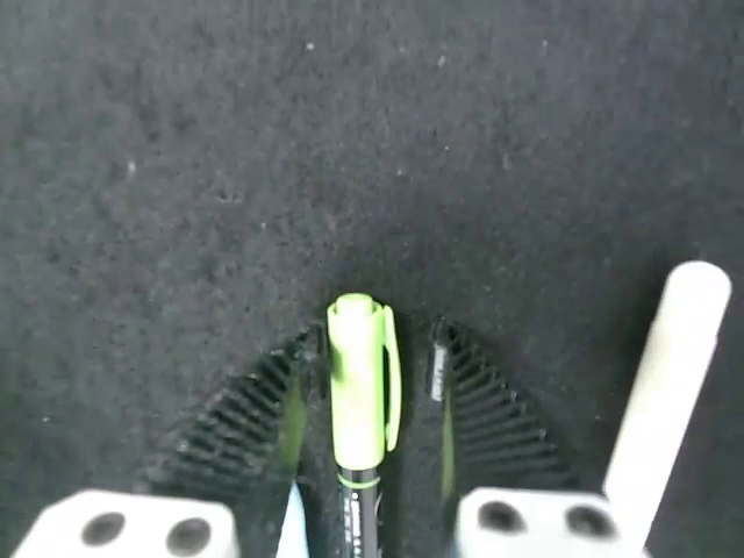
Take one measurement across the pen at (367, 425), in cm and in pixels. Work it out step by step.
Actual size ≈ 1.6 cm
Endpoints: (333, 427), (399, 424)
Size in pixels = √((399 − 333)² + (427 − 424)²) = 66 px
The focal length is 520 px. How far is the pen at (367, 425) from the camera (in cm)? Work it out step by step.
Distance from the camera = focal length × actual size / size in pixels = 520 × 1.6 / 66 = 12.6 cm
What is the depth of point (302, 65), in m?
0.103
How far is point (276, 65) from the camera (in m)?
0.103
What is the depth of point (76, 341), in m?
0.121
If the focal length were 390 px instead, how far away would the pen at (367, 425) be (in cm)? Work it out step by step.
Distance from the camera = focal length × actual size / size in pixels = 390 × 1.6 / 66 = 9.5 cm
